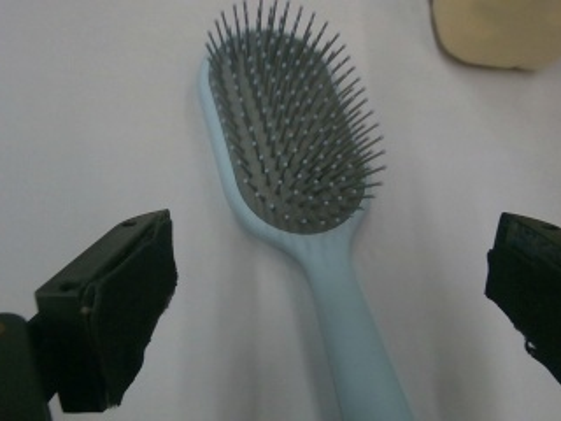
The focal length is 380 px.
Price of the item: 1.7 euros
Question: Between the spot at pixel 141,41 and the spot at pixel 274,365, what's closest to the camera?
Answer: the spot at pixel 274,365

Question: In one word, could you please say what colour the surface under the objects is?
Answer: White

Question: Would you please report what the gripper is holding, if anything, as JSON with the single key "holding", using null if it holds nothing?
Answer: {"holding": null}

Question: how far the spot at pixel 141,300 from the spot at pixel 274,365
Answer: 106 mm

Question: what's the real distance the spot at pixel 239,214 to the pale-blue hairbrush near 307,192
Answer: 32 mm

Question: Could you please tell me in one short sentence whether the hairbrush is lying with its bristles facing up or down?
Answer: The hairbrush is lying with its bristles facing up.

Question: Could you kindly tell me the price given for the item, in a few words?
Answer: 1.7 euros

Question: Which one is more in the foreground, the spot at pixel 141,300 or the pale-blue hairbrush near 307,192?
Answer: the spot at pixel 141,300

